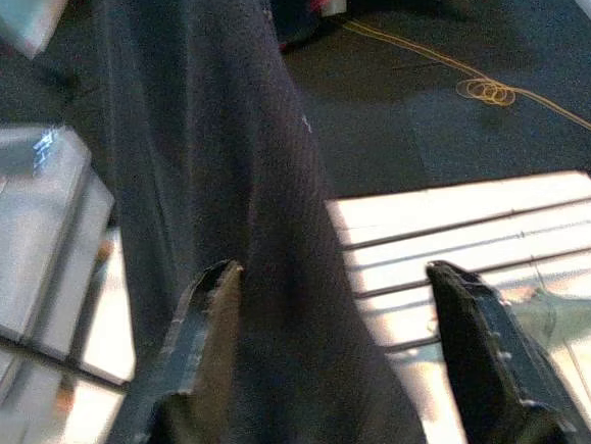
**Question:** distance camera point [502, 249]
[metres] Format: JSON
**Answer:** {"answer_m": 0.856}

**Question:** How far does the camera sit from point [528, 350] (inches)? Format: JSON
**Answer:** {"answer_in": 2.8}

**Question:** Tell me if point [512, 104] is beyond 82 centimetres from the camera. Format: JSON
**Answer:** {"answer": true}

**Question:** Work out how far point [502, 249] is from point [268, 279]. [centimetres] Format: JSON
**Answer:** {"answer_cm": 87.4}

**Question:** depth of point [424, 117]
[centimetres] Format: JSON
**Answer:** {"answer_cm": 107.1}

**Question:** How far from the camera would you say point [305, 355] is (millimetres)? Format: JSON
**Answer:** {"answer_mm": 101}

